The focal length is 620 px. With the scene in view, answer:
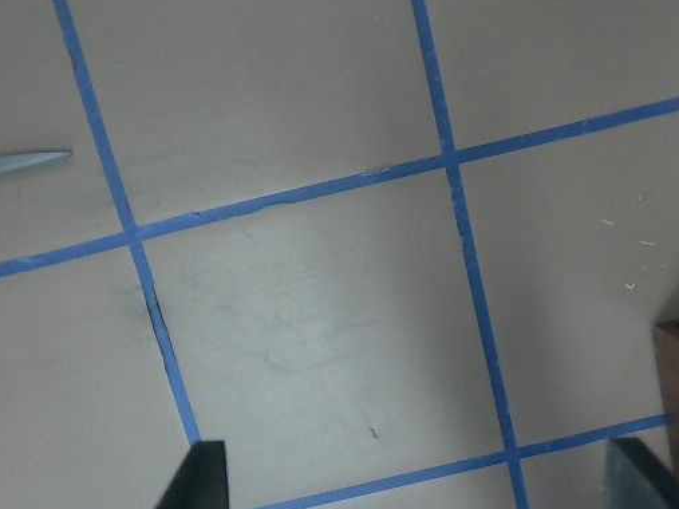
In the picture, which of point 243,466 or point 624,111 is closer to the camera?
point 624,111

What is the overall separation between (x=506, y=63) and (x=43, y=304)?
0.385 m

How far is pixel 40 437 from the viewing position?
0.486 meters

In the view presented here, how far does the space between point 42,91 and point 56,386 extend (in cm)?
21.9

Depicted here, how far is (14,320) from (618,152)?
46.7 cm

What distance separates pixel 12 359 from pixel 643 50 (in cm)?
52.0

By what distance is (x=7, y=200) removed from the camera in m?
0.465

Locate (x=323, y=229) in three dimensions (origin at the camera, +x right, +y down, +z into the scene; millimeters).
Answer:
(-12, -18, 462)

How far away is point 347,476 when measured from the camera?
485 mm

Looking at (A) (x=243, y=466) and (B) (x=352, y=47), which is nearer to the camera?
(B) (x=352, y=47)

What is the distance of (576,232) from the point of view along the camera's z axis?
458 mm

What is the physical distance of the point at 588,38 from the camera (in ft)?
1.445

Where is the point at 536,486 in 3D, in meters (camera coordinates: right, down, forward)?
(0.157, 0.185, 0.483)

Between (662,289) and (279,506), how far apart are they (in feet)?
1.124

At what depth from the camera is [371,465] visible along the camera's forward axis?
0.484 metres

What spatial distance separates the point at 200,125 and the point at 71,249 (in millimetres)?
133

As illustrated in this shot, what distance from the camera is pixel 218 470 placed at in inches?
5.46

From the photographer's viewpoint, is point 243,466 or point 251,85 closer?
point 251,85

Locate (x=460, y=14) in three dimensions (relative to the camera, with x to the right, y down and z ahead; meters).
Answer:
(0.086, -0.171, 0.441)

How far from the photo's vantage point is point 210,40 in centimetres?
44.7

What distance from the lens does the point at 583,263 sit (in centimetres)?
46.0
